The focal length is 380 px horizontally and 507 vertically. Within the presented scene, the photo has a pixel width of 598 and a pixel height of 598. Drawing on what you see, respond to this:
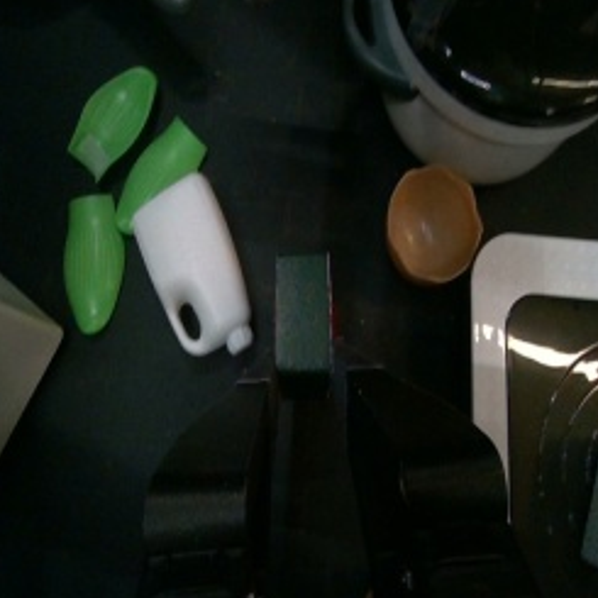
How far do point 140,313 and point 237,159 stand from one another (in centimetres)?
8.2

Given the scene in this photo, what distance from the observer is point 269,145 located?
0.689 feet

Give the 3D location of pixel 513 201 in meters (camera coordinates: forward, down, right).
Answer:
(0.193, -0.037, 0.109)

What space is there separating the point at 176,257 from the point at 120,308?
53mm

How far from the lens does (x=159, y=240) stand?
0.18 metres

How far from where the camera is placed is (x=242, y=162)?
0.21 meters

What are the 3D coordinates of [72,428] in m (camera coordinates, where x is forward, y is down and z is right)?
(0.197, 0.051, -0.118)

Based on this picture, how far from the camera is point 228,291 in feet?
0.58

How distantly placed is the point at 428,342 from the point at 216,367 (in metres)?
0.11

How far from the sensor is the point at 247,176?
208 mm

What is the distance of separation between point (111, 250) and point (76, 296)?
0.02m

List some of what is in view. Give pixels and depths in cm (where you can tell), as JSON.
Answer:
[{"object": "white bottle", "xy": [194, 245], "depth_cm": 17.6}, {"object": "orange cup", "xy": [435, 220]}]

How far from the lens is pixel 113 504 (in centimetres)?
19.0

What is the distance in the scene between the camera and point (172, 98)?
0.710 ft

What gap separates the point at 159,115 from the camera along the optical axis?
215 millimetres
